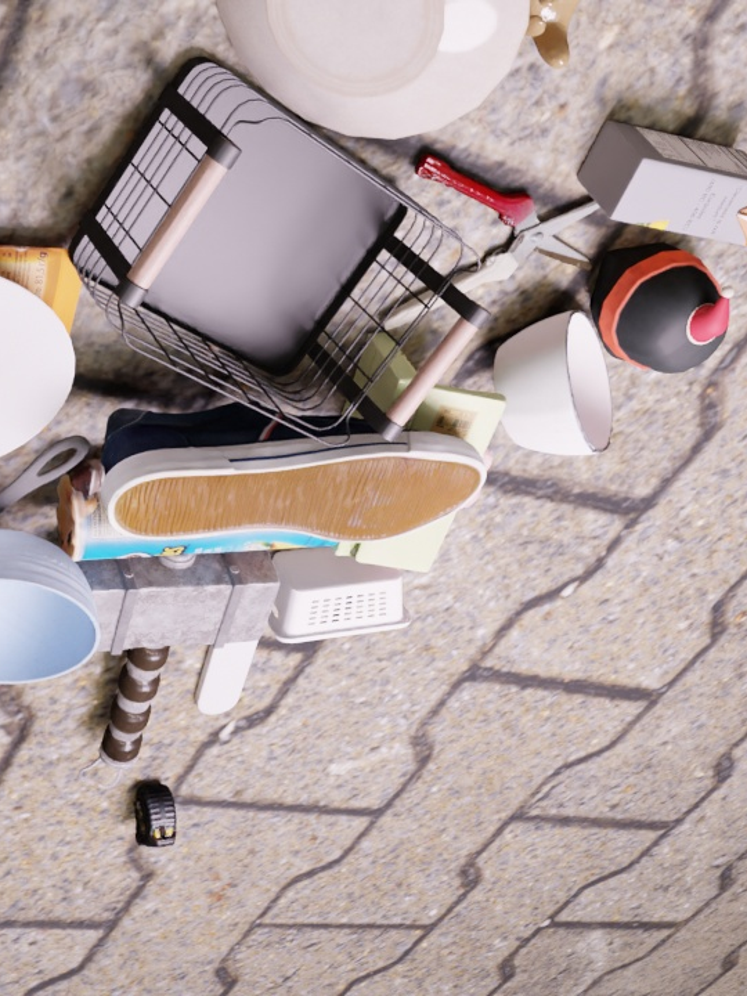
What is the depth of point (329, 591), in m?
1.109
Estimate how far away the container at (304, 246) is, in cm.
82.5
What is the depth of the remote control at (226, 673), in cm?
122.0
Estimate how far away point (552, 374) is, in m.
0.977
